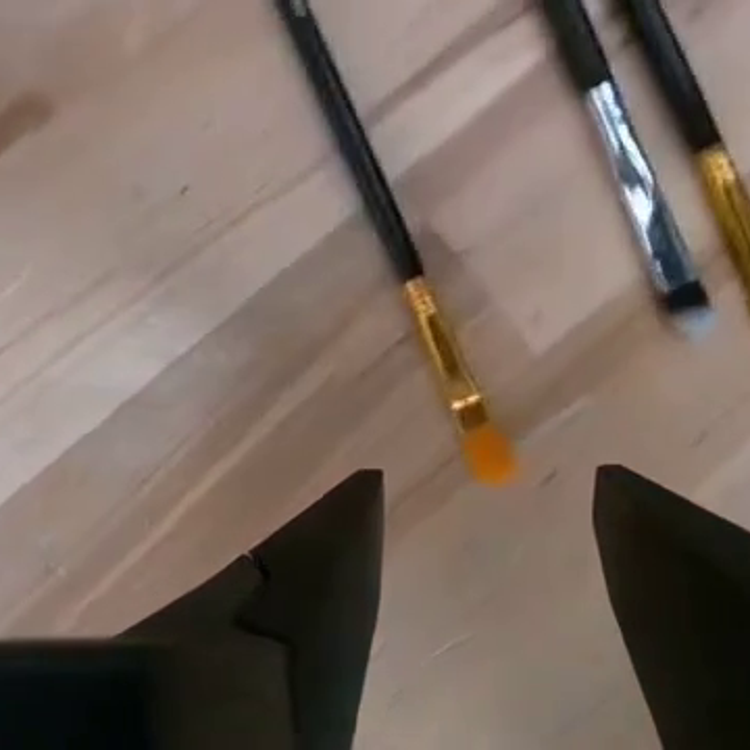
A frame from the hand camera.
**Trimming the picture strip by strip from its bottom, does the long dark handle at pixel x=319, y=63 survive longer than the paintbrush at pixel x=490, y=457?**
yes

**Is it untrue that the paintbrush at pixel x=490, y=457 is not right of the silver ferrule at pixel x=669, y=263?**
no

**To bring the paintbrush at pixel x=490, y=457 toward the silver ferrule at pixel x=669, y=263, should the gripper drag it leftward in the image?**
no

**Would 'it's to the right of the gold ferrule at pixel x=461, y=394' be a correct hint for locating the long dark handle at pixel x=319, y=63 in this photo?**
no

